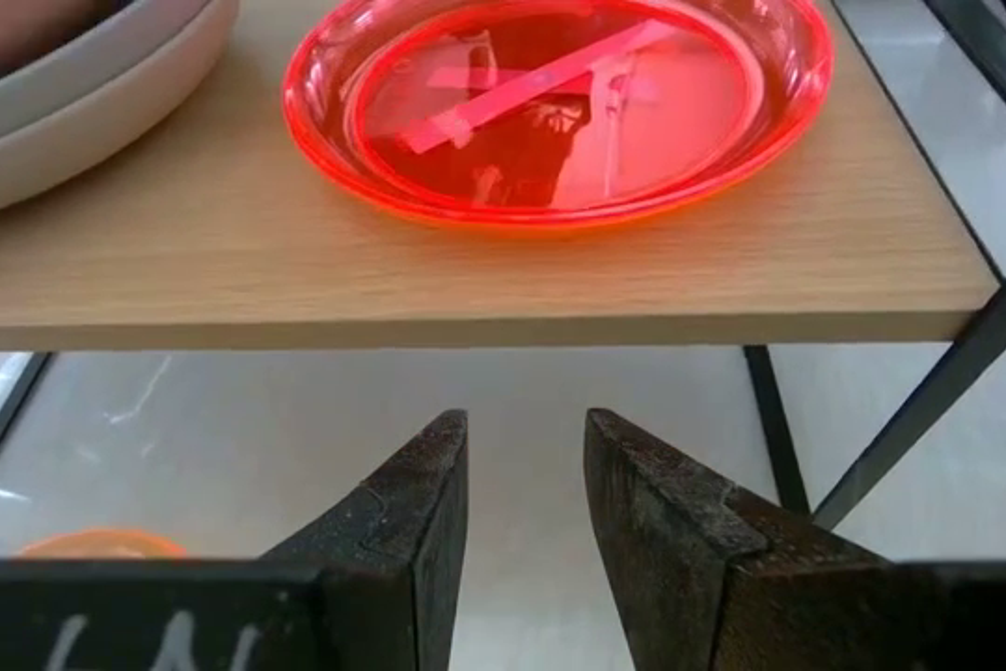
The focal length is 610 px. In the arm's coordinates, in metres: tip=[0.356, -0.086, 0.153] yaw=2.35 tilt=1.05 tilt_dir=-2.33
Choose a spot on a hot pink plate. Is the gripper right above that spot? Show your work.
Hot pink plate: at (554, 103)
Where the gripper would land: (530, 653)
Gap right in the image ≈ 0.014 m
Gap up in the image ≈ 0.120 m
Image right, in the arm's axes = (cos(yaw), sin(yaw)) = (cos(2.35), sin(2.35)) = (-0.703, 0.711)
Image up, in the arm's axes = (-sin(yaw), cos(yaw)) = (-0.711, -0.703)
Move = gap right × image right + gap up × image up = 0.014 × (-0.703, 0.711) + 0.120 × (-0.711, -0.703) = (-0.095, -0.074) m
Goal = tip + move = (0.356, -0.086) + (-0.095, -0.074) = (0.261, -0.160) m
Length of the move = √((-0.095)² + (-0.074)²) = 0.120 m
Lined up (within 0.02 m)? 0.120 ≥ 0.02, so no
